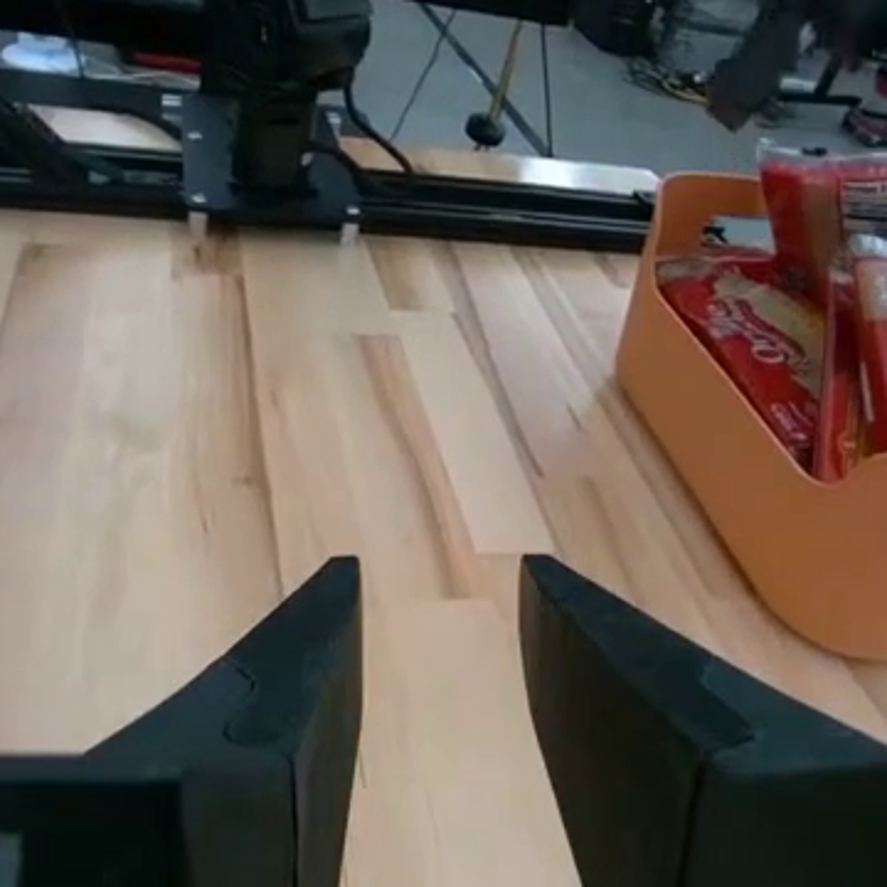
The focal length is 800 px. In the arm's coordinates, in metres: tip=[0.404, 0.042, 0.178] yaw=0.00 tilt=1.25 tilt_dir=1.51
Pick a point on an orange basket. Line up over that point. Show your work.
Orange basket: at (870, 565)
Where the gripper would land: below the picture
Error right in the picture ~ 0.213 m
Error up in the picture ~ 0.144 m
Picture right, in the arm's axes = (cos(yaw), sin(yaw)) = (cos(0.00), sin(0.00)) = (1.000, 0.000)
Picture up, in the arm's axes = (-sin(yaw), cos(yaw)) = (0.000, 1.000)
Move = error right * picture right + error up * picture up = 0.213 * (1.000, 0.000) + 0.144 * (0.000, 1.000) = (0.213, 0.144) m
New position = tip + move = (0.404, 0.042) + (0.213, 0.144) = (0.617, 0.186) m
Distance to move = sqrt(0.213**2 + 0.144**2) = 0.257 m
Lined up already (within 0.02 m)? 0.257 >= 0.02, so no
